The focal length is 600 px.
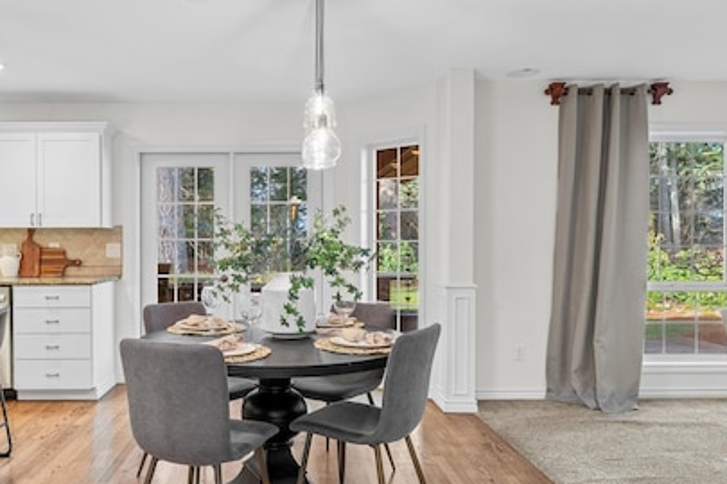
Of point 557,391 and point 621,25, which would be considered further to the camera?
point 557,391

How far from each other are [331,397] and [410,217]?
237 cm

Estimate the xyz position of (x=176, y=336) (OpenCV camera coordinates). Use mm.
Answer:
(-857, 432, 2676)

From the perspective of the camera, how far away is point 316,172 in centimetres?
522

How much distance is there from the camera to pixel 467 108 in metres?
4.43

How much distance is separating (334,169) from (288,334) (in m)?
2.71

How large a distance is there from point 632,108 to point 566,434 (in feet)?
8.00

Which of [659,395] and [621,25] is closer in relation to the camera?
[621,25]

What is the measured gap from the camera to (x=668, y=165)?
16.8 ft

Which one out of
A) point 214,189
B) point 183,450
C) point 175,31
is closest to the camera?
point 183,450

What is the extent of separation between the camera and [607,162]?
4.75 m

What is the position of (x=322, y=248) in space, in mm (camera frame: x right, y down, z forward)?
(-183, 28, 2583)

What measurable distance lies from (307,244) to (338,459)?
1.22 meters

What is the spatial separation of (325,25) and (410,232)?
6.54 feet

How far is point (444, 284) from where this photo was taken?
176 inches

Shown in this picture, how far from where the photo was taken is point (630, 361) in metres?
4.68

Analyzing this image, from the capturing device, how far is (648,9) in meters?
3.46

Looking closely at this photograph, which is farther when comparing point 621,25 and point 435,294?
point 435,294

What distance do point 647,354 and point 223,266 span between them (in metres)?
3.86

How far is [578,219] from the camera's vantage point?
15.5ft

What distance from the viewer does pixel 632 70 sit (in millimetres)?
4613

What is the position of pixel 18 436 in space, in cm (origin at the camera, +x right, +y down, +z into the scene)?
(-216, 123, 355)

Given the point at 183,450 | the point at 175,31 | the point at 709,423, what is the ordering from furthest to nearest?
the point at 709,423
the point at 175,31
the point at 183,450
